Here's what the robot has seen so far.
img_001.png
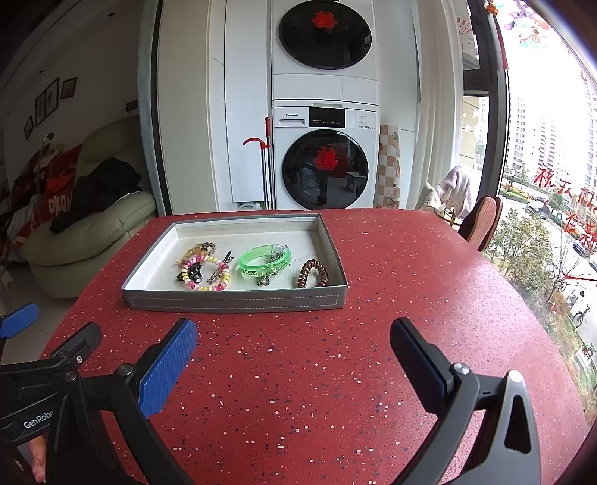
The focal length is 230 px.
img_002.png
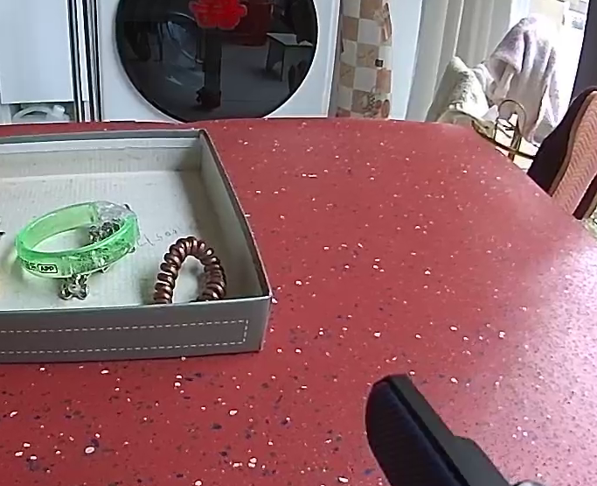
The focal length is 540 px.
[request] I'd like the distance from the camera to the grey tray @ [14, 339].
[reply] ~22.3 cm
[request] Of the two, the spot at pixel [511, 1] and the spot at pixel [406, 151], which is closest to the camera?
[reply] The spot at pixel [406, 151]
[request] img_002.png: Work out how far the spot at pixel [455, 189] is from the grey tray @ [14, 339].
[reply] ~38.0 cm
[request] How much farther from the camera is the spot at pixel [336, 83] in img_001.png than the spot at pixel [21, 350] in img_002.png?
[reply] 71.8 cm
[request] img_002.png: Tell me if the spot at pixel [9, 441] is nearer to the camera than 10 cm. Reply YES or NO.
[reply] NO
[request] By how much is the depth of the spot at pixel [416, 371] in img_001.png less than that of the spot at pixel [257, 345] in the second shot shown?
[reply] 19.9 cm
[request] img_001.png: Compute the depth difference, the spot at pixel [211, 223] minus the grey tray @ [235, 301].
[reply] ~17.0 cm
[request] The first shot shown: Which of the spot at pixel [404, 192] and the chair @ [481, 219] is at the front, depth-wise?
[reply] The chair @ [481, 219]
